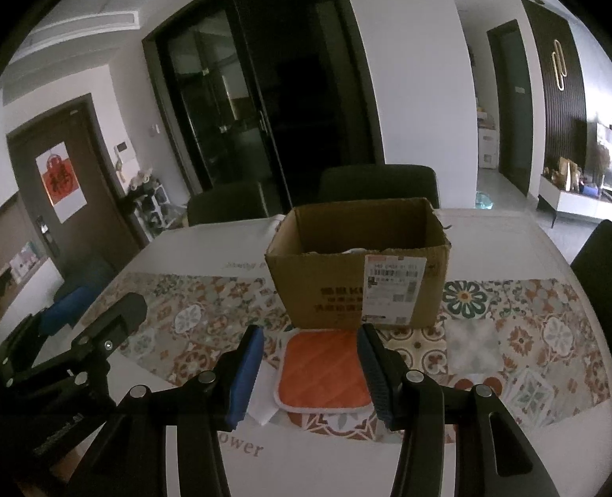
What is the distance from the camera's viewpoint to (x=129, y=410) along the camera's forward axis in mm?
51

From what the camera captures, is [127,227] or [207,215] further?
[127,227]

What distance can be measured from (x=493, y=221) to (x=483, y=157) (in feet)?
10.391

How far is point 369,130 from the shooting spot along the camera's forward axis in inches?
53.60

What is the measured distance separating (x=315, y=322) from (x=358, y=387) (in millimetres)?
126

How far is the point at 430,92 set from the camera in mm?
1021

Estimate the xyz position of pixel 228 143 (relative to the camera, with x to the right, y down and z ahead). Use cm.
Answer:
(-60.3, -82.2, 170.9)

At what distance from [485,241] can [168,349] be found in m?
0.745

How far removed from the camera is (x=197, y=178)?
192.7 centimetres

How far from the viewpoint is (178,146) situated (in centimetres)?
170.0

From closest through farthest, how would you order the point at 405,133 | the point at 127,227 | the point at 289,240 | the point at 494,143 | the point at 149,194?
the point at 289,240 < the point at 405,133 < the point at 149,194 < the point at 127,227 < the point at 494,143

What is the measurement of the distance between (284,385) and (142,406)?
28.8 centimetres

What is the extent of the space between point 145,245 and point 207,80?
162.6 centimetres

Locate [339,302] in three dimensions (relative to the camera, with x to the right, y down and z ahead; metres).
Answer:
(0.048, 0.076, 0.334)

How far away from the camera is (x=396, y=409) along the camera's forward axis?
0.062 meters

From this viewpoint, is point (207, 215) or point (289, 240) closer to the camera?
point (289, 240)

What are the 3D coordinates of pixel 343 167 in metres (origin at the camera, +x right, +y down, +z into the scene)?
(0.117, -0.257, 0.735)

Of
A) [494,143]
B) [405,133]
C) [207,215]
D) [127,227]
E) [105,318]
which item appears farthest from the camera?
[494,143]

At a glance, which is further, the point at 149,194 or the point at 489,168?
the point at 489,168

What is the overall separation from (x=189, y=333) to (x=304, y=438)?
0.324m

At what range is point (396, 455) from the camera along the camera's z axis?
0.192 metres

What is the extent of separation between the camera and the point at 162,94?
4.701ft

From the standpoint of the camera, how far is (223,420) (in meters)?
0.059
